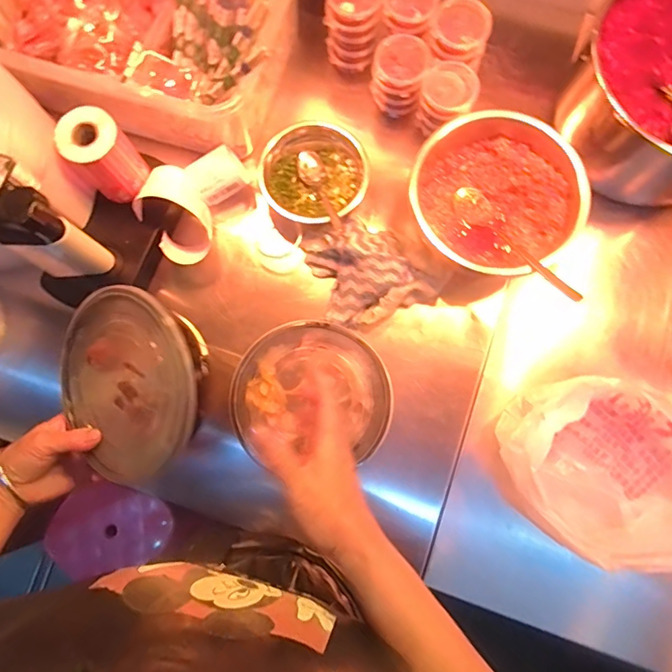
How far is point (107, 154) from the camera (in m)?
0.50
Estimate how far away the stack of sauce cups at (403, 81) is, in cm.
59.3
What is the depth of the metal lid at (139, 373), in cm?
41.4
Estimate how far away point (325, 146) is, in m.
0.55
